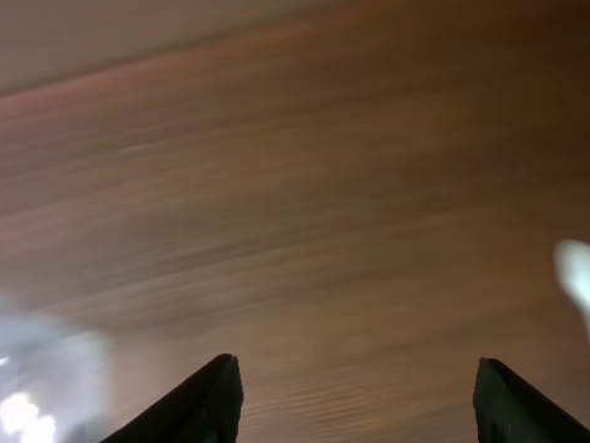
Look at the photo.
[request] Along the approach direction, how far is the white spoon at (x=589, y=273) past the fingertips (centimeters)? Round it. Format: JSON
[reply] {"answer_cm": 19}
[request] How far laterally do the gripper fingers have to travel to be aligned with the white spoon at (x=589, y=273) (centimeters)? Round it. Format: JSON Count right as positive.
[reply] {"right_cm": 17}
